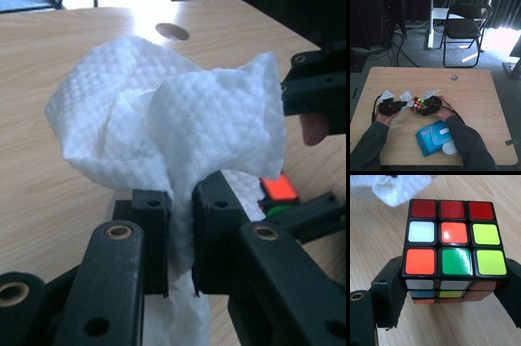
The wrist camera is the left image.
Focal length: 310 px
Which is at a greater distance from the camera, the white wipe near 177,121 or pixel 85,180?
Pixel 85,180
Which is at a greater distance from the camera, pixel 60,223 or pixel 268,267?
Pixel 60,223
Which is at a greater distance from the camera, pixel 244,245 or pixel 28,260?
Pixel 28,260
Which is at a greater distance from the camera, pixel 186,44 or pixel 39,141?
Pixel 186,44
What's the spatial distance between pixel 186,44 and the white wipe near 177,121?
37.2 cm
